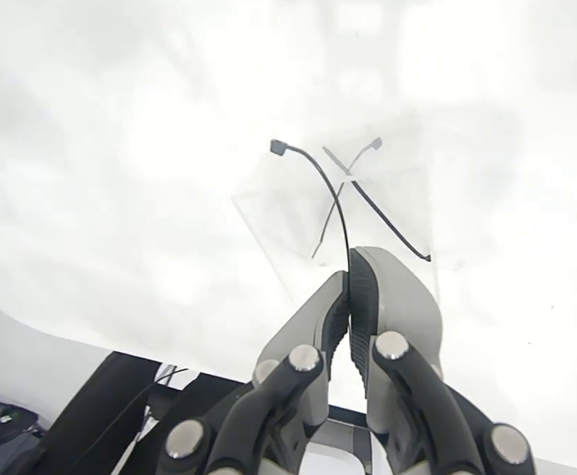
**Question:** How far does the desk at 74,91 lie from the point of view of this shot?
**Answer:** 20.5 centimeters

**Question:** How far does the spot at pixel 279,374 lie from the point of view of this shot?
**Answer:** 7.5 centimeters

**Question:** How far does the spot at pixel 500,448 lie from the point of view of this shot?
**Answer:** 5.4 centimeters

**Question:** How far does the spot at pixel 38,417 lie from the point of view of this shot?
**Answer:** 378.9 centimeters

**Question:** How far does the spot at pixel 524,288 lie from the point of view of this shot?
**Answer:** 18.8 centimeters

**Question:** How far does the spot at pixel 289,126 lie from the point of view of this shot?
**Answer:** 17.5 centimeters

